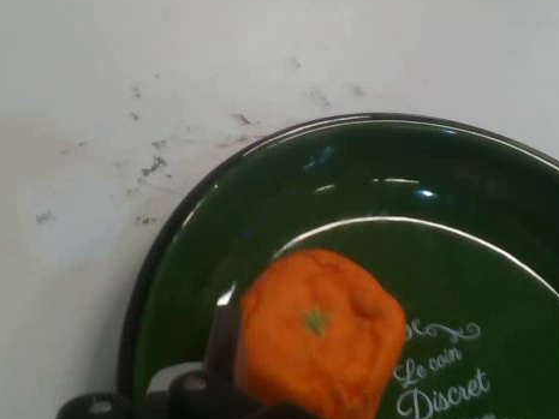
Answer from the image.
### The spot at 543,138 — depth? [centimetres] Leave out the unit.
36.0

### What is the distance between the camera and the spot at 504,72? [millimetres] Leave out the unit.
382

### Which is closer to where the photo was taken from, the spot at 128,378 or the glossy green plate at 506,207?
spot at 128,378

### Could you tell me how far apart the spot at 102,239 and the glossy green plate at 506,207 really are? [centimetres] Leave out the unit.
16.7

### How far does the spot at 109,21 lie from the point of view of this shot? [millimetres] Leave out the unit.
339

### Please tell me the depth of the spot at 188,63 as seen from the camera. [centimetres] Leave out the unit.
33.6

